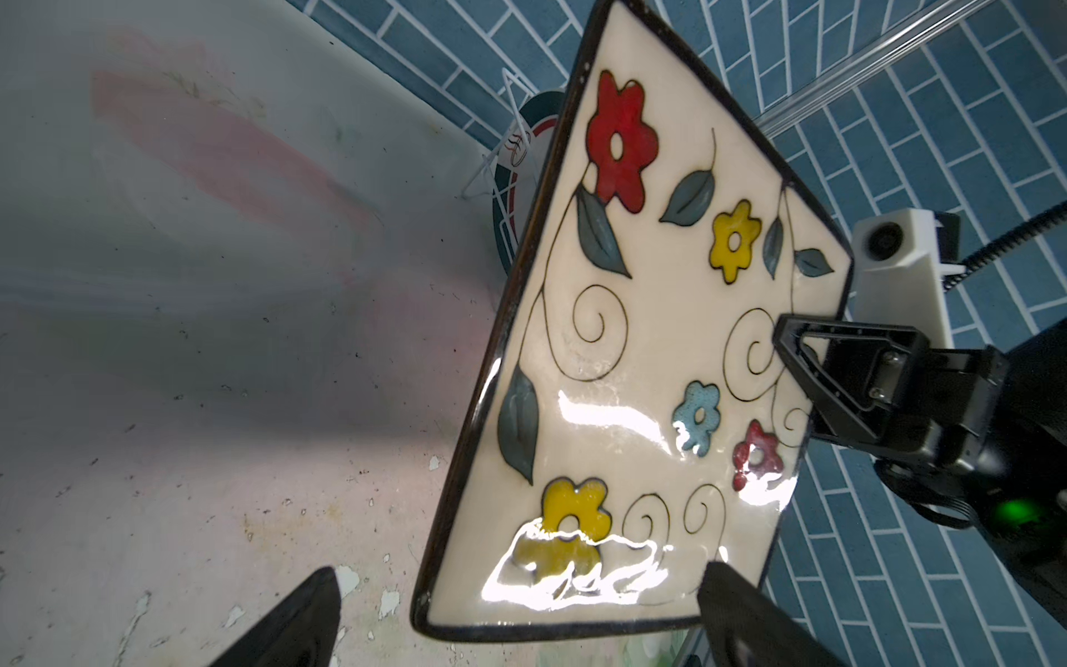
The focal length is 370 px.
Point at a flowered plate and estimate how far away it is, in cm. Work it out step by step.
Pixel: (624, 471)
Edge pixels: (573, 636), (736, 104)
Apparent size = sqrt((736 - 573)**2 + (636 - 104)**2) = 556 px
Actual size ~ 21.4 cm
Depth = focal length * actual size / apparent size = 370 * 21.4 / 556 = 14.2 cm
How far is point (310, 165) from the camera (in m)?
0.296
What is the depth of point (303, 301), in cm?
25.8
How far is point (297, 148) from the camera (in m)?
0.292
